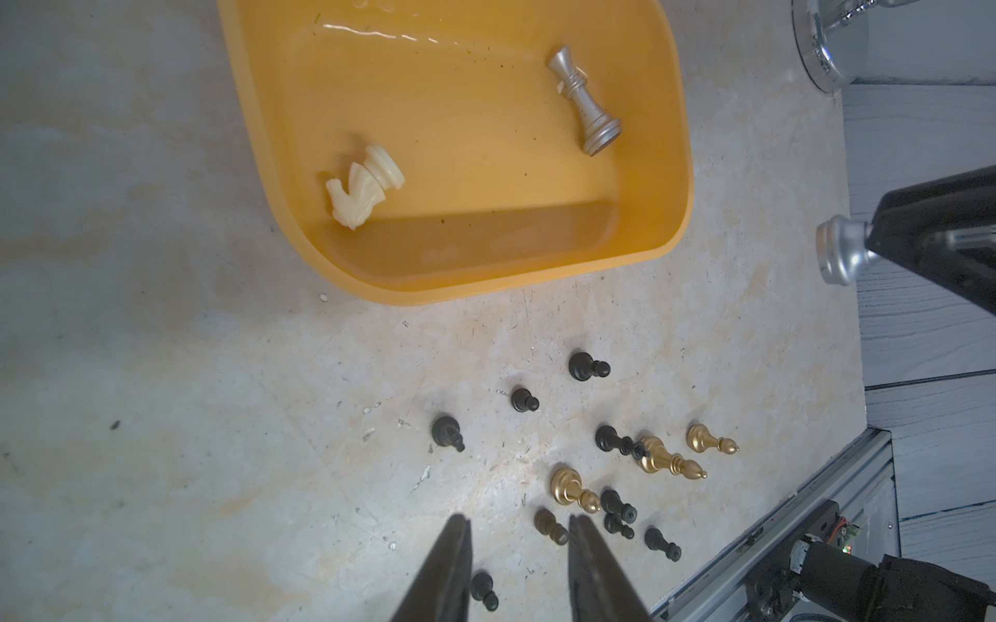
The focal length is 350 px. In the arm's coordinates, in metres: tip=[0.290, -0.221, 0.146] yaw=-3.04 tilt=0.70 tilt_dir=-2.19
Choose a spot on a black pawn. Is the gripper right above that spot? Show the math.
Black pawn: pixel (582, 366)
Spot straight below the gripper: (402, 422)
Offset right in the image ~ 0.128 m
Offset up in the image ~ 0.027 m
Image right, in the arm's axes = (cos(yaw), sin(yaw)) = (cos(-3.04), sin(-3.04)) = (-0.995, -0.101)
Image up, in the arm's axes = (-sin(yaw), cos(yaw)) = (0.101, -0.995)
Move = offset right * image right + offset up * image up = 0.128 * (-0.995, -0.101) + 0.027 * (0.101, -0.995) = (-0.125, -0.040) m
Goal = tip + move = (0.290, -0.221) + (-0.125, -0.040) = (0.165, -0.261) m
Distance to move = sqrt((-0.125)**2 + (-0.040)**2) = 0.131 m
Lined up (within 0.02 m)? 0.131 >= 0.02, so no
